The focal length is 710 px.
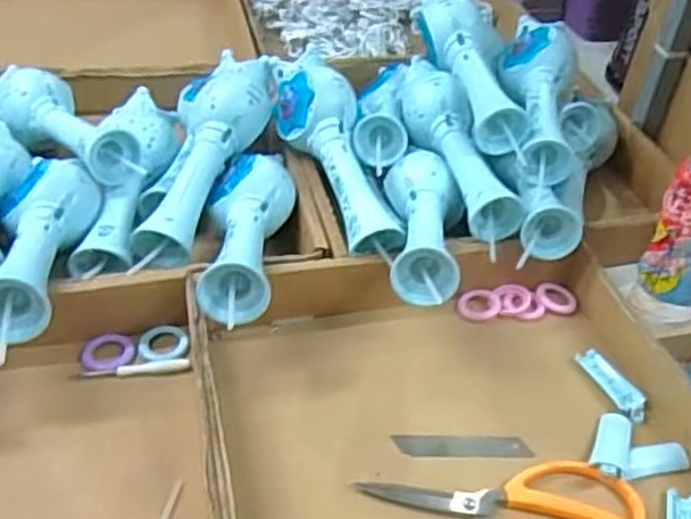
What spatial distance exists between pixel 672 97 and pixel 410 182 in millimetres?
333

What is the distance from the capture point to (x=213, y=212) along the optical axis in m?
0.632

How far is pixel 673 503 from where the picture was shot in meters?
0.480

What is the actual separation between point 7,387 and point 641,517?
45.9cm

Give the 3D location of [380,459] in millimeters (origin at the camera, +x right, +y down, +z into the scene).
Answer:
(25, 140, 499)

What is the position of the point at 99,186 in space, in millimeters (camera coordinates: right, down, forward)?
(-211, -63, 631)

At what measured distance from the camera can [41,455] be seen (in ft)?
1.611

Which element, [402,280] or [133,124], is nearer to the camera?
[402,280]

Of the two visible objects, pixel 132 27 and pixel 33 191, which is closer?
pixel 33 191

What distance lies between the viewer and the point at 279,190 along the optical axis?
62.9 cm

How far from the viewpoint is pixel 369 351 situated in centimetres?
57.8

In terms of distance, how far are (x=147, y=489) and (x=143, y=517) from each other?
1.9 cm

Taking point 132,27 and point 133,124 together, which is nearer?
point 133,124

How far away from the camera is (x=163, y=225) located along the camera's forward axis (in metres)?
0.590

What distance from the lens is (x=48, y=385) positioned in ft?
1.789

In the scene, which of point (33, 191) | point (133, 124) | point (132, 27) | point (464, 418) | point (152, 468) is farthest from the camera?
point (132, 27)

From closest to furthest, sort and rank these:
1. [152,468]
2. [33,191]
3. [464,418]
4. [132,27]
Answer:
[152,468]
[464,418]
[33,191]
[132,27]

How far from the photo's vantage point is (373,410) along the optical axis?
0.530m

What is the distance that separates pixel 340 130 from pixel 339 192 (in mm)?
67

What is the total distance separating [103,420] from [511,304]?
1.121ft

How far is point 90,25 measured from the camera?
1.034m

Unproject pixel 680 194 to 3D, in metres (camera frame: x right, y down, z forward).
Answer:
(0.257, -0.050, 0.532)

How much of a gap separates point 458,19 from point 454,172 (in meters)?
0.161
